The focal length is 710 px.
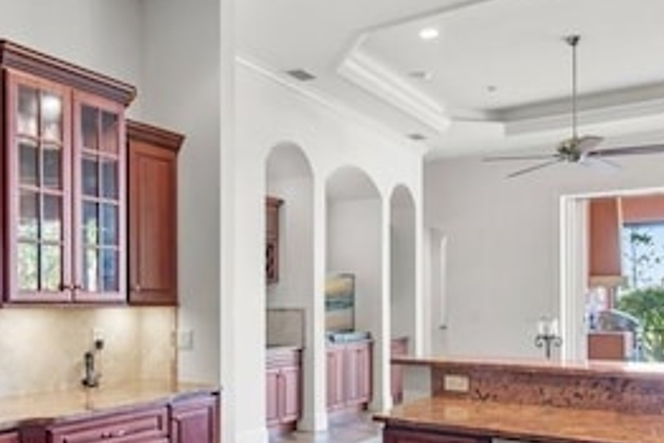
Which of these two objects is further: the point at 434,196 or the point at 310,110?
the point at 434,196

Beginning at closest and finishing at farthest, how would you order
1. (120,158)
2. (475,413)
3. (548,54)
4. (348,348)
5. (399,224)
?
(475,413)
(120,158)
(548,54)
(348,348)
(399,224)

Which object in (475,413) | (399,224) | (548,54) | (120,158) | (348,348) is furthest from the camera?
(399,224)

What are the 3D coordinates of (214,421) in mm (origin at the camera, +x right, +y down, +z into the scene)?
(-640, 1089, 3682)

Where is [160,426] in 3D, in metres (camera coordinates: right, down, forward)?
(-0.84, 1.01, 3.32)

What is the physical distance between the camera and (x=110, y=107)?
3648 millimetres

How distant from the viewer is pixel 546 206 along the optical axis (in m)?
9.04

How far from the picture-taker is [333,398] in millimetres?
7299

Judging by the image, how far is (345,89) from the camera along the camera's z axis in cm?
674

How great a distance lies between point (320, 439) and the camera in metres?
6.46

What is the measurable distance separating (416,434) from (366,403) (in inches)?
211

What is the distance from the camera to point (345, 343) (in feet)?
25.0

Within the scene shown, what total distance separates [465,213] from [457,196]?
0.87 feet

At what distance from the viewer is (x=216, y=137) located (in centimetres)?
411

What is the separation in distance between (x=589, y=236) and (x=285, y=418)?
5377 millimetres

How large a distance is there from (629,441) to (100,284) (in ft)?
8.17

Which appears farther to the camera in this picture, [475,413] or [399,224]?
[399,224]

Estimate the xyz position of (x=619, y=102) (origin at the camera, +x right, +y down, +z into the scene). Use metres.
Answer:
(2.93, -1.16, 7.71)

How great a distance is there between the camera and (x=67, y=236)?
10.9 feet

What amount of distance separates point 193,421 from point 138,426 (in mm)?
409

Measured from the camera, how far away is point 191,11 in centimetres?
432

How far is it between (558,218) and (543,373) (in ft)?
20.0

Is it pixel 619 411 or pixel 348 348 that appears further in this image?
pixel 348 348
